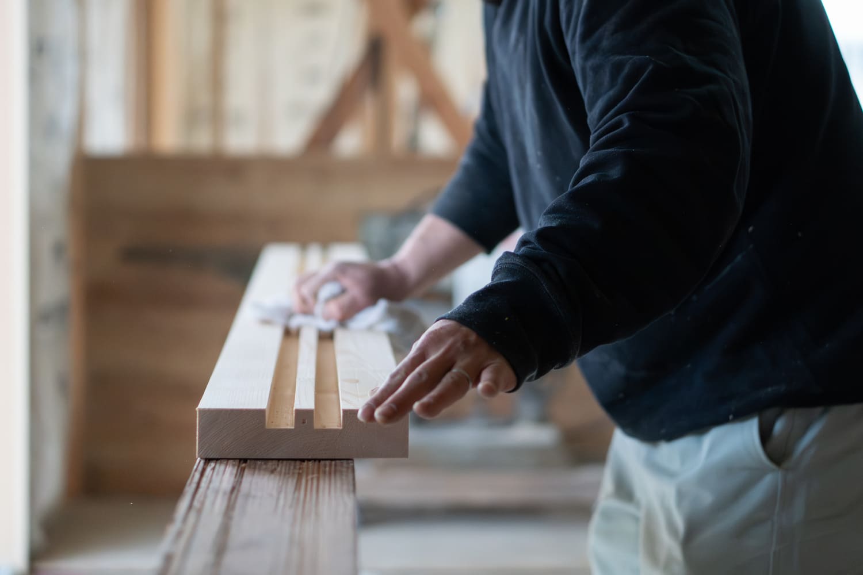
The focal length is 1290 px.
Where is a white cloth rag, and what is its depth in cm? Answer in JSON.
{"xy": [364, 319], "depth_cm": 162.1}
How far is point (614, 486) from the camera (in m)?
1.832
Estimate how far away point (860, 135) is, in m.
1.479
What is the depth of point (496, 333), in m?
1.160
